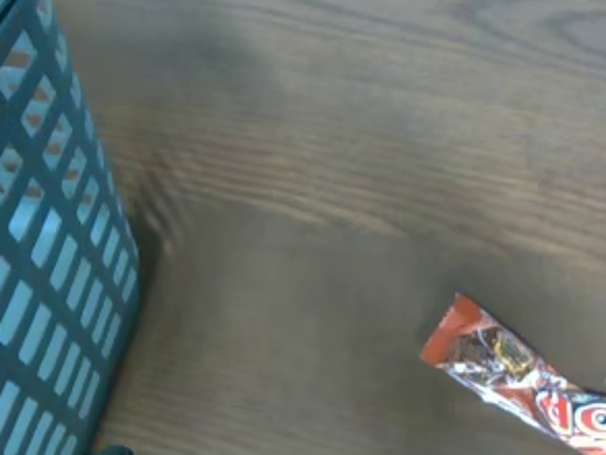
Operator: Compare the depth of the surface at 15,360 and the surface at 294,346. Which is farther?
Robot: the surface at 294,346
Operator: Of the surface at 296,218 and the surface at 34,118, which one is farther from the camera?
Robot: the surface at 296,218
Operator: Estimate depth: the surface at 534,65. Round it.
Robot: 56 cm
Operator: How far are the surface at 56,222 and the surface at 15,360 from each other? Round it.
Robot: 6 cm
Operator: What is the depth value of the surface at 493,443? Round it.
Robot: 40 cm
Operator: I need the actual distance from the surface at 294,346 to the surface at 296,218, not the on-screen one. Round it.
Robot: 10 cm
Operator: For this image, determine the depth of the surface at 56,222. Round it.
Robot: 32 cm
